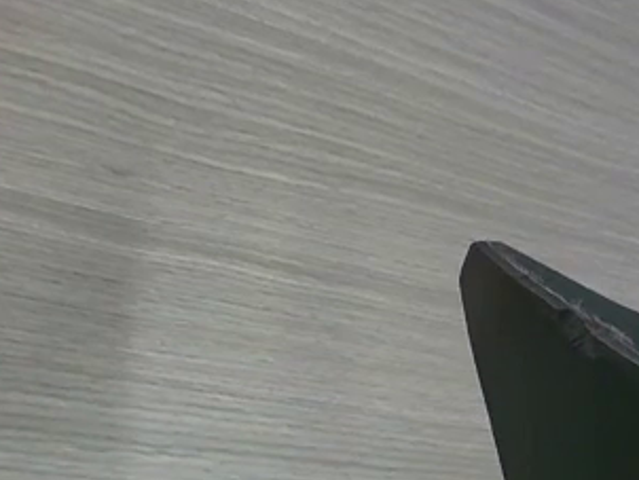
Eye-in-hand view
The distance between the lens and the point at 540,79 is 399mm.
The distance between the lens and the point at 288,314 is 300mm.
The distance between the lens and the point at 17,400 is 242mm.
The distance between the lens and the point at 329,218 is 316mm.
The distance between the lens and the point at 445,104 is 361mm.
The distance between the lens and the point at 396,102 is 346mm.
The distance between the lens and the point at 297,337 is 300mm.
